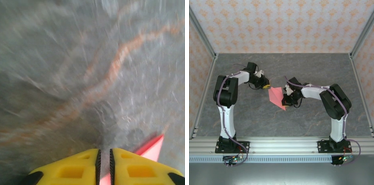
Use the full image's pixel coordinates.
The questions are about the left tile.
The distance from the gripper fingertips to the paper seen at (153,148) is what?
Options: 0.074m | 0.046m
0.074m
